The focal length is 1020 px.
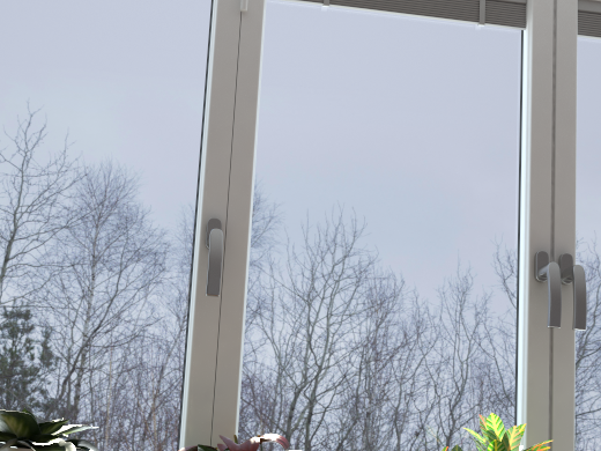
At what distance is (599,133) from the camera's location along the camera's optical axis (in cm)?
256

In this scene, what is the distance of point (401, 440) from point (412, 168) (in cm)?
63

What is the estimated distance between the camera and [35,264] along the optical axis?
7.24 feet

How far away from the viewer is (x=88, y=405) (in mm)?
2155

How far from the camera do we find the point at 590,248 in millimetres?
2485

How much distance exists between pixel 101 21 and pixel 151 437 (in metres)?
0.96

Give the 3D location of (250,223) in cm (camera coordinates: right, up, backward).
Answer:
(-11, 0, -230)

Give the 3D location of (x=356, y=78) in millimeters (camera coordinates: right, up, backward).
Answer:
(129, 345, -2471)

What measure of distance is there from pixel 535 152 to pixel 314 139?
1.70 ft

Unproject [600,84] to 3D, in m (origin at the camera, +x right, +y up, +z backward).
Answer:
(0.72, 0.34, -2.60)

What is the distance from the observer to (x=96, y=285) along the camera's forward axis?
2223mm

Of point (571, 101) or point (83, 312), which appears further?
point (571, 101)

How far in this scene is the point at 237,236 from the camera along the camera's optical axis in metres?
2.27

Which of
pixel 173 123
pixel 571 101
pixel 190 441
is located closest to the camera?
pixel 190 441

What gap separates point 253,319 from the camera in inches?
89.6

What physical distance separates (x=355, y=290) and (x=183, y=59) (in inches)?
26.2

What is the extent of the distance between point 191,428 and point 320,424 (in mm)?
294

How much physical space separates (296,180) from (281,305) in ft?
0.97

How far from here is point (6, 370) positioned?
2138 millimetres

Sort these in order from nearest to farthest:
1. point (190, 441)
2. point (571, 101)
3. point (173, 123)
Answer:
1. point (190, 441)
2. point (173, 123)
3. point (571, 101)

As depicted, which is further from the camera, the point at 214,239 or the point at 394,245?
the point at 394,245

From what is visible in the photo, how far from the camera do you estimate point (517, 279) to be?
2.43 meters

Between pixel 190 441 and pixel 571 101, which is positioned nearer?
pixel 190 441
